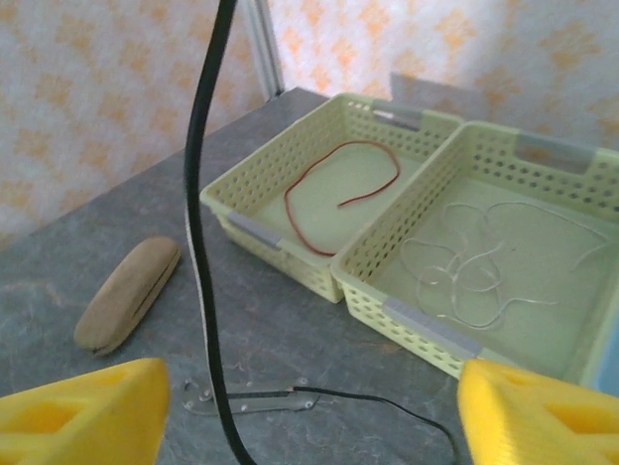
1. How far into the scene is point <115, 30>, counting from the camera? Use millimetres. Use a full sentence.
In this image, the depth of point <115, 30> is roughly 638 millimetres.
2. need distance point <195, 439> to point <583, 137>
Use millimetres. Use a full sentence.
The estimated distance from point <583, 137> to point <195, 439> is 546 millimetres.
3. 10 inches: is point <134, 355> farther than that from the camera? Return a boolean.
True
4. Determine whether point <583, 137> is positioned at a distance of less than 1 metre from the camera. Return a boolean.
True
